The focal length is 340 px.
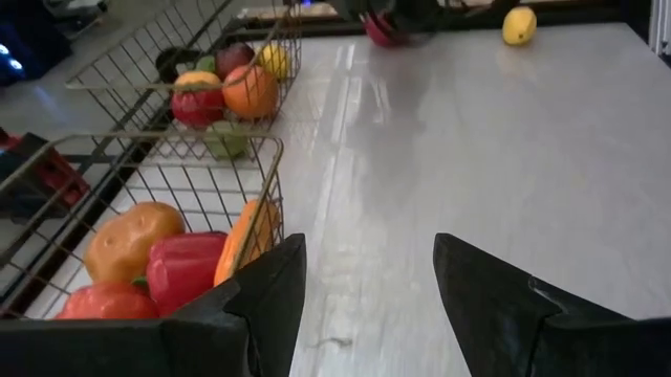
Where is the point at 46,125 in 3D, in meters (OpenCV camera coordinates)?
(-1.862, -0.427, 2.140)

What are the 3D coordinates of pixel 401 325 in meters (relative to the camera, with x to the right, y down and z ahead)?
(0.052, 0.111, 0.281)

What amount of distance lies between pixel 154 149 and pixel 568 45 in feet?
2.17

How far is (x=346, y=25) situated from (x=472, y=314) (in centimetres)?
68.5

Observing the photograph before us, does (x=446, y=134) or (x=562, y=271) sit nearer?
(x=562, y=271)

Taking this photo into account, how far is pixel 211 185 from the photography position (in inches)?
16.60

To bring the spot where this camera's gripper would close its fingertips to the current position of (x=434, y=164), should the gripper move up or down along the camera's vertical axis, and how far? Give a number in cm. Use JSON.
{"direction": "up", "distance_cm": 5.1}

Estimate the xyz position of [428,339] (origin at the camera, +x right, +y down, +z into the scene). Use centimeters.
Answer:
(7.2, 11.9, 27.1)

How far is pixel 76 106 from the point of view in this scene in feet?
7.43

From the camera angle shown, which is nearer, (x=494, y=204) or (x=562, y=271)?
(x=562, y=271)

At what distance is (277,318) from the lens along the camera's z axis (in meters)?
0.07

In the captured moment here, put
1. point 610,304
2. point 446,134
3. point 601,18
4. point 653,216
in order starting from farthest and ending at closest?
point 601,18, point 446,134, point 653,216, point 610,304

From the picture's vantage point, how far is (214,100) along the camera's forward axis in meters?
0.47

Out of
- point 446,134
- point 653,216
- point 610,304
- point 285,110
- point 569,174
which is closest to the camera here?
point 610,304

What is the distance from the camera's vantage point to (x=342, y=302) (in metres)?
0.30

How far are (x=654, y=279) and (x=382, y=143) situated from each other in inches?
11.51

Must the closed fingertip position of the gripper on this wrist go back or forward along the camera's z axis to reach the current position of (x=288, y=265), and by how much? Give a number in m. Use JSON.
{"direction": "back", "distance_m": 0.027}

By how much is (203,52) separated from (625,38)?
0.71m

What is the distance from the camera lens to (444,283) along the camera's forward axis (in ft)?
0.32

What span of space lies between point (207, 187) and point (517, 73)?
0.47 meters

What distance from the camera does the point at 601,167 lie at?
0.37 m

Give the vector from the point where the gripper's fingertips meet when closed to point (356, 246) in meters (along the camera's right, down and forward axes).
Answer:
(0.008, 0.035, 0.228)

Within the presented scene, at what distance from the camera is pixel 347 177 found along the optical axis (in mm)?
402

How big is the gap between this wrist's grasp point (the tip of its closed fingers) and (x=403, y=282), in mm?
212

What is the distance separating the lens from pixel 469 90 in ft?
1.61

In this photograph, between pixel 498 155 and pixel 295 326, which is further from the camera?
pixel 498 155

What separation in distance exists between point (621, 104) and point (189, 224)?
21.88 inches
